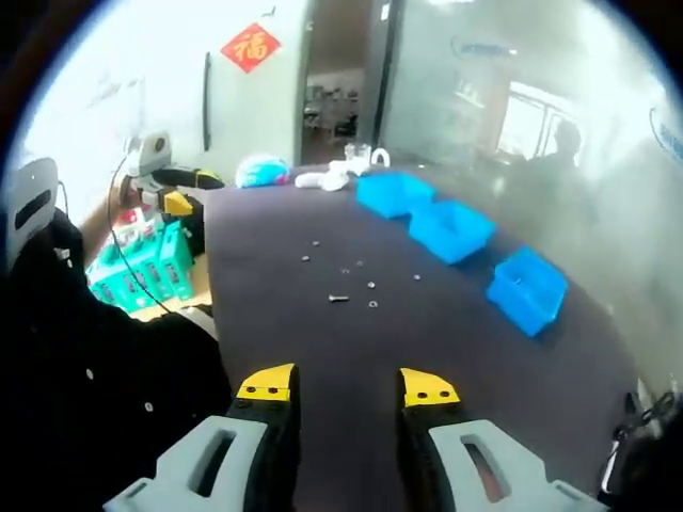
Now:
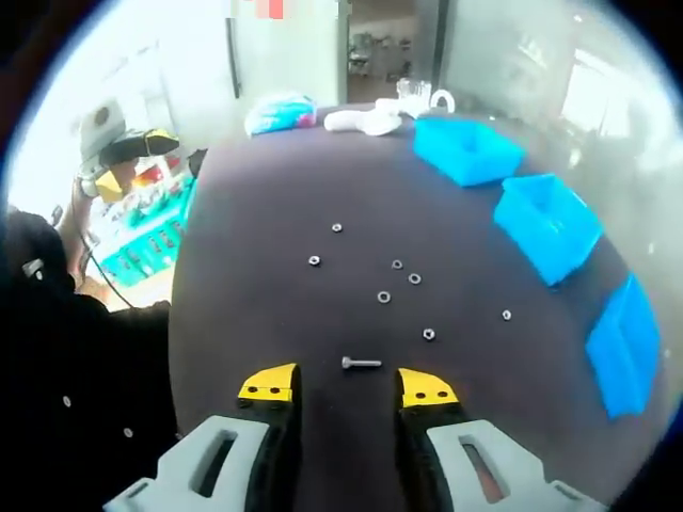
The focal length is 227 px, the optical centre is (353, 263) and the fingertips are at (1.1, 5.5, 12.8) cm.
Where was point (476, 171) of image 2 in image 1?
[398, 207]
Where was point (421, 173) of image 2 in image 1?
[363, 214]
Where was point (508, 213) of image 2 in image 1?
[417, 229]
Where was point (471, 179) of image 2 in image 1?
[394, 212]
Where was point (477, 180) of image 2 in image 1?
[399, 213]
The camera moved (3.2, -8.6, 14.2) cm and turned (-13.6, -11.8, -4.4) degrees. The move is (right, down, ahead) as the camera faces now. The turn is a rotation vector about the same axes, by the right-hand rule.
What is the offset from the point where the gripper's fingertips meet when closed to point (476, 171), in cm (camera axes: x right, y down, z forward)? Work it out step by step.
Same point in image 1: (398, 207)
Lens distortion: too large to triangulate
Depth by eye ≈ 24.9 cm
Right of the camera ≈ 16.2 cm
Down from the camera ≈ -12.2 cm
Offset = (right, down, depth) - fingertips = (16.2, -12.2, 24.9) - (1.1, 5.5, 12.8) = (15.1, -17.7, 12.1) cm
Is that point where the fingertips would close? no
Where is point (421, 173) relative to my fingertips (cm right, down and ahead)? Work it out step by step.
Same point in image 1: (363, 214)
Lens distortion: too large to triangulate
Depth by eye ≈ 27.2 cm
Right of the camera ≈ 8.9 cm
Down from the camera ≈ -11.9 cm
Offset = (right, down, depth) - fingertips = (8.9, -11.9, 27.2) - (1.1, 5.5, 12.8) = (7.8, -17.4, 14.4) cm
Is that point where the fingertips would close? no
